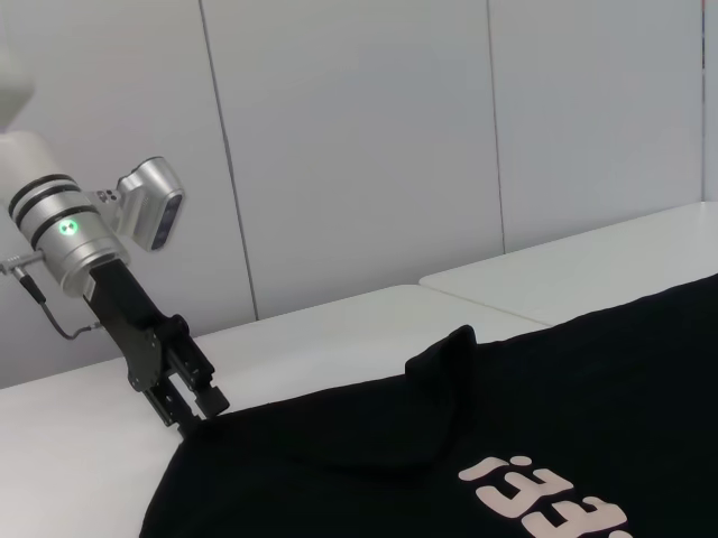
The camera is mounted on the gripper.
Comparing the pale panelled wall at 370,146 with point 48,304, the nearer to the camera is point 48,304.
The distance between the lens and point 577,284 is 0.819 m.
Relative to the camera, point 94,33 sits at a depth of 0.764 m.
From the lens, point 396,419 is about 0.518 m away.
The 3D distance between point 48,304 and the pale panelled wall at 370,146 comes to 0.445 m.
